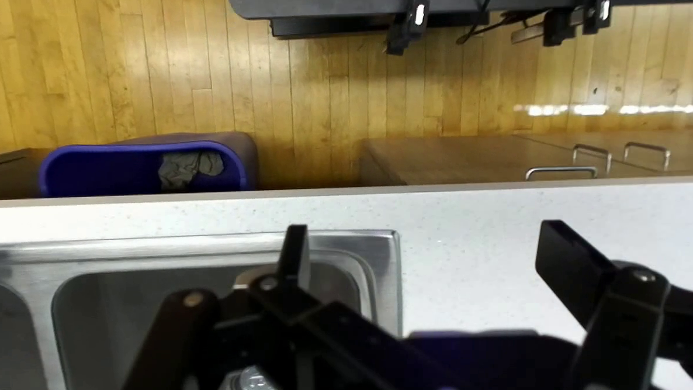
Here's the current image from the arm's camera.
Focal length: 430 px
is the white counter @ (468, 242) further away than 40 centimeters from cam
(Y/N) Y
